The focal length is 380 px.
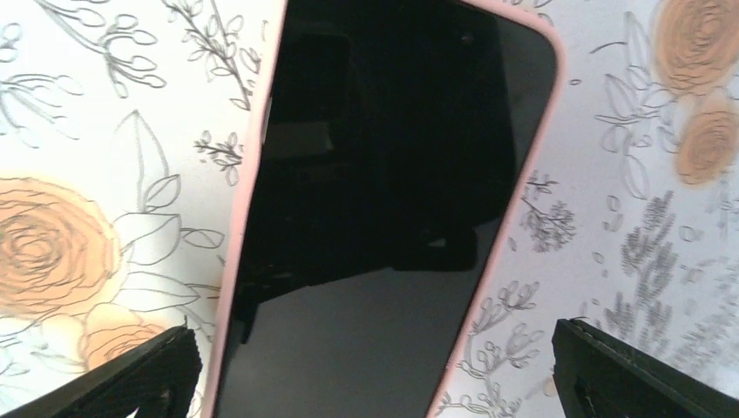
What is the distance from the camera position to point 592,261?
13.9 cm

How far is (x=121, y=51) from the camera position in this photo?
0.275 feet

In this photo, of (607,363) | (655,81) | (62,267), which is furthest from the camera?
(655,81)

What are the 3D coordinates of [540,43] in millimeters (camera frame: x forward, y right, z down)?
(104, 48, -48)

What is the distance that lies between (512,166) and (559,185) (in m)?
0.022

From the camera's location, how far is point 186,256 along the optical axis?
103 mm

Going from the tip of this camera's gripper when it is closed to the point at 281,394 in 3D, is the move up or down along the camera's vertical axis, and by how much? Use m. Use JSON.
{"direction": "down", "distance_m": 0.027}

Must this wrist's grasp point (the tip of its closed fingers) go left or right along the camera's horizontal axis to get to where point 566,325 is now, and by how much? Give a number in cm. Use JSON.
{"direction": "right", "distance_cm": 4.4}

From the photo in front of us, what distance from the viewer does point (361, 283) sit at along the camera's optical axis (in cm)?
11.5

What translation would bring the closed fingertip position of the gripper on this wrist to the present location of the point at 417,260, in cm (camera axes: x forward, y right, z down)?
(2.2, 1.3, -1.9)

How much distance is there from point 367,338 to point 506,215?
0.061 meters

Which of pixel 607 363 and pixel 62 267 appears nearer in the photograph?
pixel 607 363

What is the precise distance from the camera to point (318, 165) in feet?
0.327

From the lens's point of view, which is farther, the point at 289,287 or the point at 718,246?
the point at 718,246

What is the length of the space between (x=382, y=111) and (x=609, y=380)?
0.256 feet

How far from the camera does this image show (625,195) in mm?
131

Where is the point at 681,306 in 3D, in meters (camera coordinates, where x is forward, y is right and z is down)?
(0.159, 0.134, 0.040)

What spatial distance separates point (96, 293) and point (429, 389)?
114 mm

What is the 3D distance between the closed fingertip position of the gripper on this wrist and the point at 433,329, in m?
0.040

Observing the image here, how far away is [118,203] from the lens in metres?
0.094

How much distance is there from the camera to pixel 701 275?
0.510 feet

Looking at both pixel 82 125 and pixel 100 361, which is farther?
pixel 100 361

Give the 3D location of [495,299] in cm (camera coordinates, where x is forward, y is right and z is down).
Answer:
(13.4, 4.5, 3.1)

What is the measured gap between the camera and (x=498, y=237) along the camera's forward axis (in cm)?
12.4

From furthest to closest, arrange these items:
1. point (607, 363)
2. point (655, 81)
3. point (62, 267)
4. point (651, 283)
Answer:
point (651, 283) → point (655, 81) → point (62, 267) → point (607, 363)

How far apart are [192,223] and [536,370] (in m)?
0.141

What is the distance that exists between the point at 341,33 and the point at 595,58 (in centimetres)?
7.7
